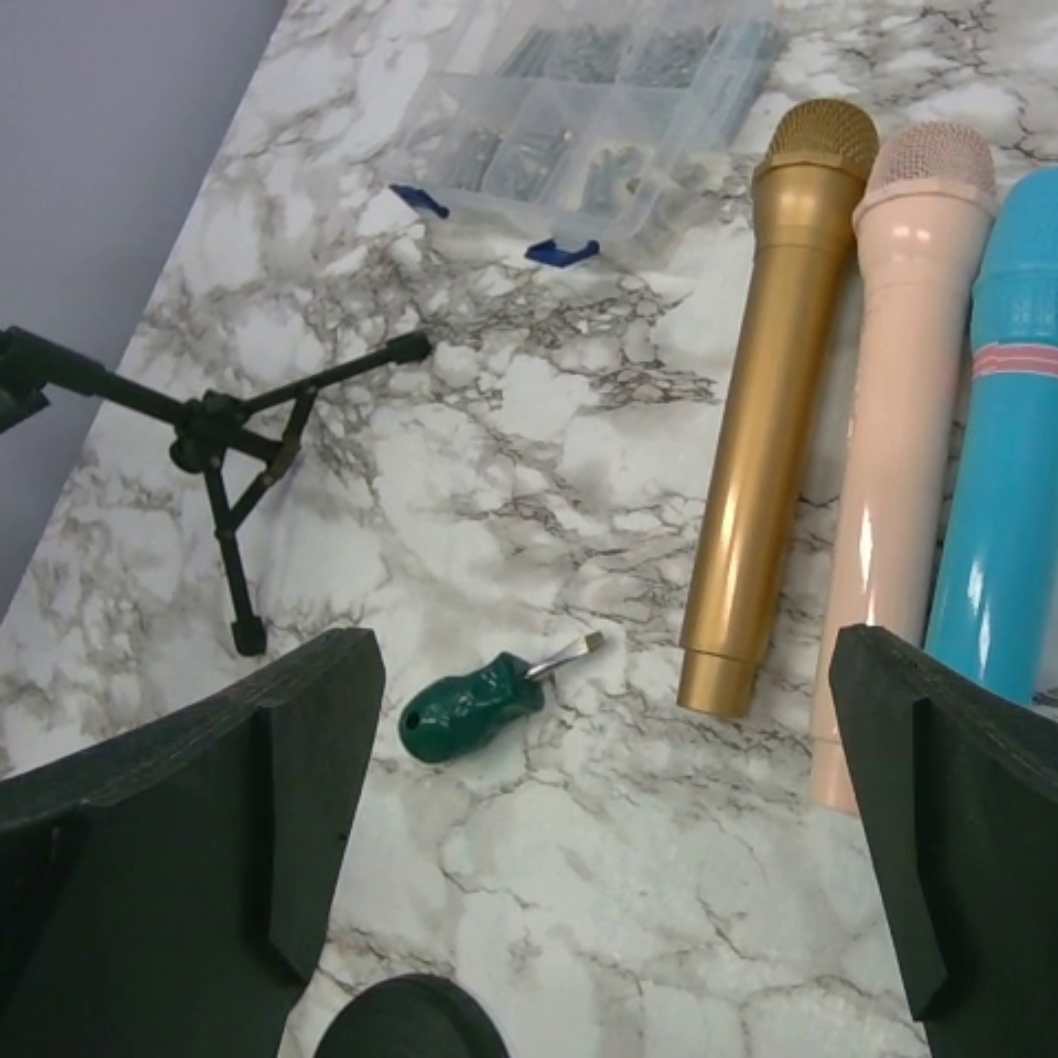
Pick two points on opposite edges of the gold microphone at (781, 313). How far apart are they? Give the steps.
Physical size ≈ 23.0 cm
Endpoints: (695, 709), (829, 99)
Apparent size = √((829 − 695)² + (709 − 99)²) = 625 px
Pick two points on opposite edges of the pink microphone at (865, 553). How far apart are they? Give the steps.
Physical size ≈ 22.8 cm
Endpoints: (823, 802), (940, 122)
Apparent size = √((940 − 823)² + (802 − 122)²) = 690 px
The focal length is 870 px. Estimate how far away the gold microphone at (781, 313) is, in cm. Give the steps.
Distance from the camera = focal length × physical size ÷ apparent size = 870 × 23.0 ÷ 625 = 32.0 cm
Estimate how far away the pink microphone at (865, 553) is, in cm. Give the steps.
Distance from the camera = focal length × physical size ÷ apparent size = 870 × 22.8 ÷ 690 = 28.7 cm
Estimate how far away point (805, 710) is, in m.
0.30
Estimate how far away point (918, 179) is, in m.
0.28
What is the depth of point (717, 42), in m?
0.39
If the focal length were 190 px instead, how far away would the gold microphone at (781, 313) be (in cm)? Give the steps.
Distance from the camera = focal length × physical size ÷ apparent size = 190 × 23.0 ÷ 625 = 7.0 cm
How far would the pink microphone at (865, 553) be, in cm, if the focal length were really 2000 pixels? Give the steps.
Distance from the camera = focal length × physical size ÷ apparent size = 2000 × 22.8 ÷ 690 = 66.1 cm
